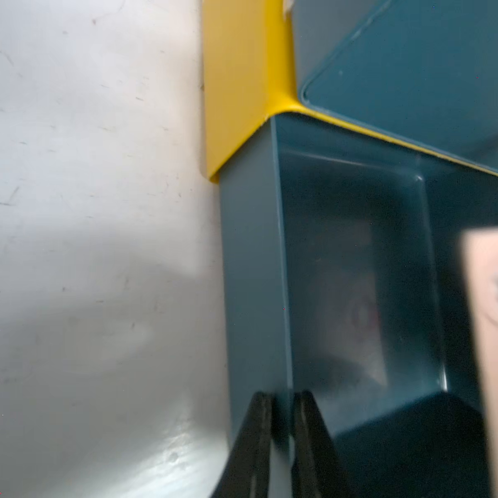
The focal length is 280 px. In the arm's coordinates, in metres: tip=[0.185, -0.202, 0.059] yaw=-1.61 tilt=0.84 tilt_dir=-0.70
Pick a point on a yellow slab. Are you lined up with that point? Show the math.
Yellow slab: at (248, 47)
Going straight down, the gripper lands at: (243, 379)
Offset right in the image ≈ -0.022 m
Offset up in the image ≈ 0.107 m
Image right, in the arm's axes = (cos(yaw), sin(yaw)) = (cos(-1.61), sin(-1.61)) = (-0.039, -0.999)
Image up, in the arm's axes = (-sin(yaw), cos(yaw)) = (0.999, -0.039)
Move = offset right × image right + offset up × image up = -0.022 × (-0.039, -0.999) + 0.107 × (0.999, -0.039) = (0.108, 0.018) m
Target = tip + move = (0.185, -0.202) + (0.108, 0.018) = (0.293, -0.184) m
Length of the move = √(0.108² + 0.018²) = 0.109 m
Lined up (within 0.02 m)? 0.109 ≥ 0.02, so no
